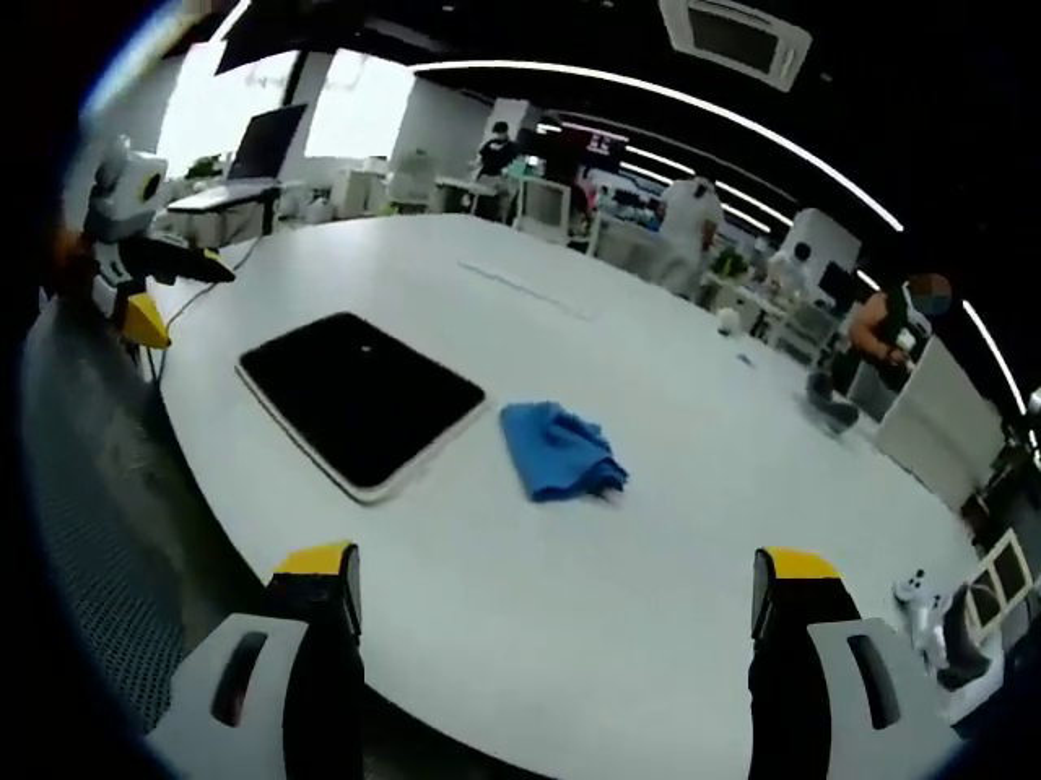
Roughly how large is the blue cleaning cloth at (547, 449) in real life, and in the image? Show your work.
Real span ≈ 8.0 cm
Opposite edges: (510, 456), (605, 440)
Span in pixels = √((605 − 510)² + (456 − 440)²) = 96 px
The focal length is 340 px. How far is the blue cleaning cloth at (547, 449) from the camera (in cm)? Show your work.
Distance from the camera = focal length × real span ÷ span in pixels = 340 × 8.0 ÷ 96 = 28.3 cm
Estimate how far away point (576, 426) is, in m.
0.29
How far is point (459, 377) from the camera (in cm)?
32.9
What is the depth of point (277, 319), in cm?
32.0
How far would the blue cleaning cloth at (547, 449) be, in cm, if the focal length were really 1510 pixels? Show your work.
Distance from the camera = focal length × real span ÷ span in pixels = 1510 × 8.0 ÷ 96 = 125.8 cm
